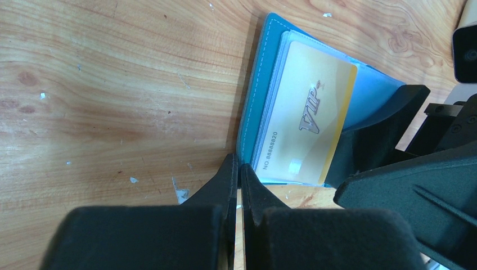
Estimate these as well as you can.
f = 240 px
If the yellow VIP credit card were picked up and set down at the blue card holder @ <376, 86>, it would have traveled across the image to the right.
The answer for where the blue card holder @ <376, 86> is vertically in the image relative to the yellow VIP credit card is up.
